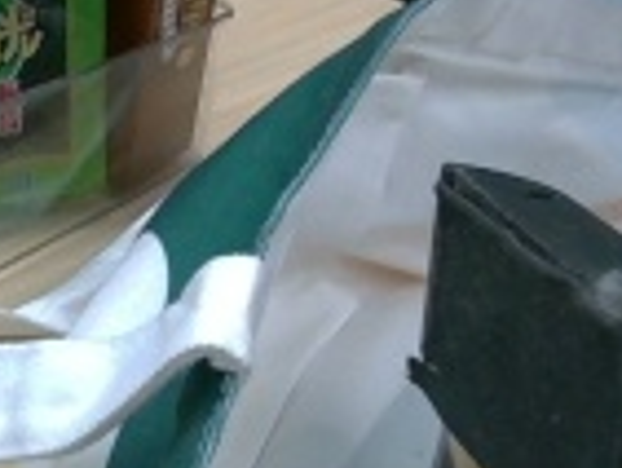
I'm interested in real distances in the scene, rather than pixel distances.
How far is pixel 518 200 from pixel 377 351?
25.2cm

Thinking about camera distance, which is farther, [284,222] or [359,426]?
[359,426]

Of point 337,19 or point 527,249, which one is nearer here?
point 527,249

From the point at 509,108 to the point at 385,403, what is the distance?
10.4cm

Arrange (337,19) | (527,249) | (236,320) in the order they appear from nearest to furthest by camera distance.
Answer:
(527,249), (236,320), (337,19)

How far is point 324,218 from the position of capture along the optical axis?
32.0 cm

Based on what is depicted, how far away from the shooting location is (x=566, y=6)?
0.302 metres

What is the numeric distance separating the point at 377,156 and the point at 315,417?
0.279 ft

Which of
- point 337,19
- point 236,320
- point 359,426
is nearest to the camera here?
point 236,320

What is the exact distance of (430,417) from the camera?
13.39 inches

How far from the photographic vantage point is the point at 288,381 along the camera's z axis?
326 millimetres

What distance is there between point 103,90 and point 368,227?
109 millimetres

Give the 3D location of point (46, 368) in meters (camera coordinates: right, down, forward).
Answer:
(-0.052, 0.027, 0.185)

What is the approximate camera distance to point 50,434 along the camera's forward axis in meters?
0.180

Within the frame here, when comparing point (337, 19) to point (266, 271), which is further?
point (337, 19)

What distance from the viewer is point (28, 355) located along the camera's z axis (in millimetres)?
187

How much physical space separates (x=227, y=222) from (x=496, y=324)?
128 millimetres

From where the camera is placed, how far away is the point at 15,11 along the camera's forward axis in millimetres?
330

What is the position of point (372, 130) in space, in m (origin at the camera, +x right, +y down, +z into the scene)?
(0.018, -0.032, 0.306)

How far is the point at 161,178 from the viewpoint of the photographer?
428 millimetres

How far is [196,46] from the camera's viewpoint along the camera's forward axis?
0.395 meters

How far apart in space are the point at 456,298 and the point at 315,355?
0.236 m

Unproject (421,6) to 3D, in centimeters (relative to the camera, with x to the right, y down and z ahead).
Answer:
(2.6, -5.6, 24.6)
